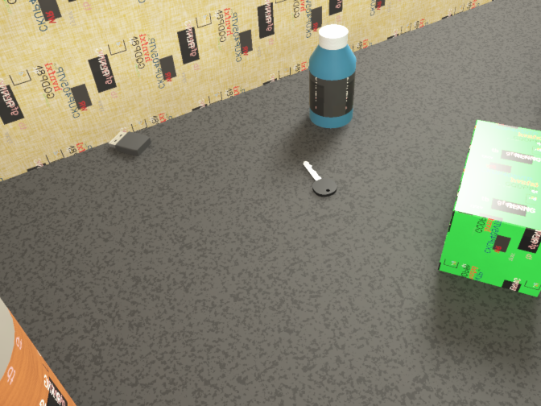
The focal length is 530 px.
What's the range from the camera to the bottle seen at x=332, y=79, in centimetres? Answer in a sentence. The bottle seen at x=332, y=79 has a depth from the camera of 55.8 centimeters.
is the box seen at x=510, y=208 behind the key seen at x=320, y=184 depth-wise no
Camera-to-plug seen at x=130, y=142 range, in centimetres? Answer in a sentence. Along the camera's viewing axis, the plug seen at x=130, y=142 is 58.9 centimeters out.
From the camera, how far is the spot at pixel x=120, y=385, in centimetres? Answer in a sentence. The z-distance from the camera to the spot at pixel x=120, y=385 is 39.1 centimeters.
Depth reading at the spot at pixel x=469, y=234, in centimetres? Answer in a sentence. From the lens, the spot at pixel x=469, y=234 is about 41.0 centimeters away.
Is the camera closer to the spot at pixel x=14, y=367 than to the spot at pixel x=270, y=162? yes
The spot at pixel x=493, y=254: more than 20 centimeters from the lens or not? yes
